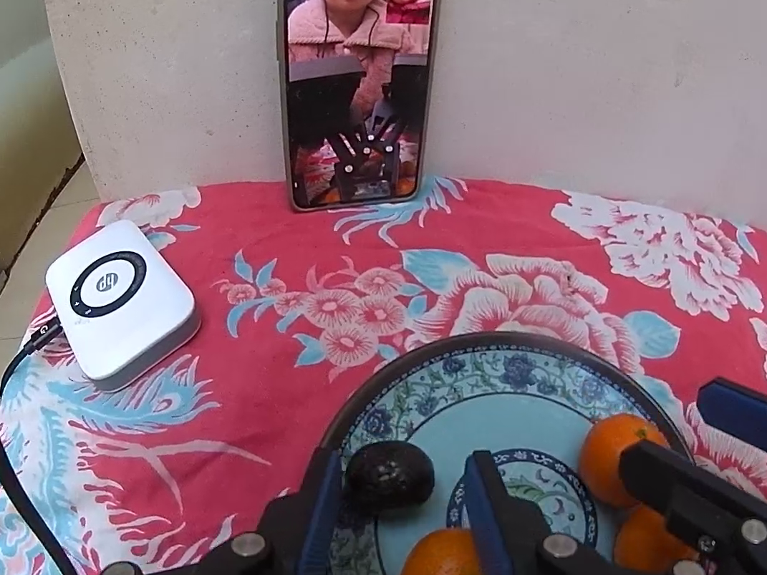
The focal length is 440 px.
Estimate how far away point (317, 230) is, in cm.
22.3
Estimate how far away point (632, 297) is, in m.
0.218
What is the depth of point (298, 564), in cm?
7.5
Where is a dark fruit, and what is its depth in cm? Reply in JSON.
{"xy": [387, 475], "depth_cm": 12.7}
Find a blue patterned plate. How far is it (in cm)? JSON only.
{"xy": [523, 397], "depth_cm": 17.0}
